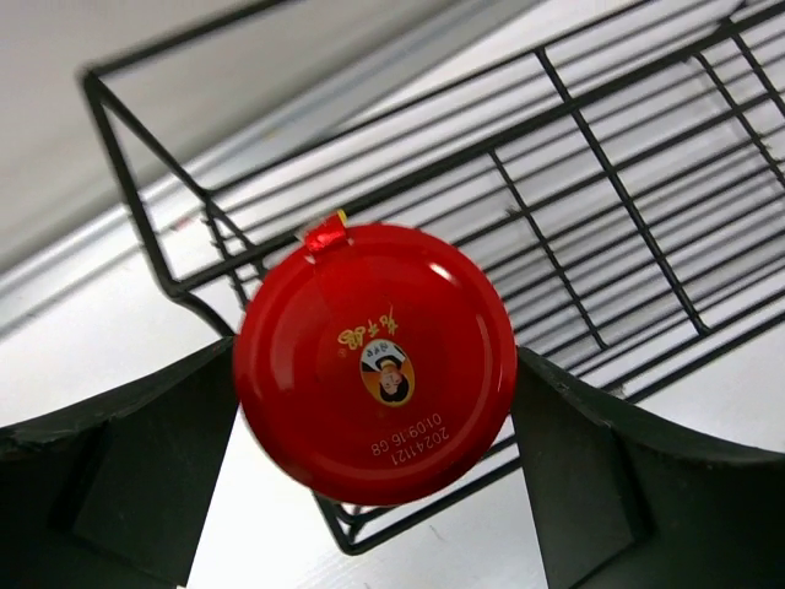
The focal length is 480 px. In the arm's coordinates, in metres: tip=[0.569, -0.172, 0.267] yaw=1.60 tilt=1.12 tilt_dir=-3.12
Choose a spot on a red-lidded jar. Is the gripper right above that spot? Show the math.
Red-lidded jar: at (373, 363)
Where the gripper would land: (372, 352)
Error right in the image ~ 0.002 m
Error up in the image ~ -0.007 m
Image right, in the arm's axes = (cos(yaw), sin(yaw)) = (cos(1.60), sin(1.60)) = (-0.029, 1.000)
Image up, in the arm's axes = (-sin(yaw), cos(yaw)) = (-1.000, -0.029)
Move = error right * image right + error up * image up = 0.002 * (-0.029, 1.000) + (-0.007) * (-1.000, -0.029) = (0.007, 0.002) m
Goal = tip + move = (0.569, -0.172) + (0.007, 0.002) = (0.576, -0.170) m
Length of the move = sqrt(0.007**2 + 0.002**2) = 0.007 m
Lined up (within 0.02 m)? 0.007 < 0.02, so yes
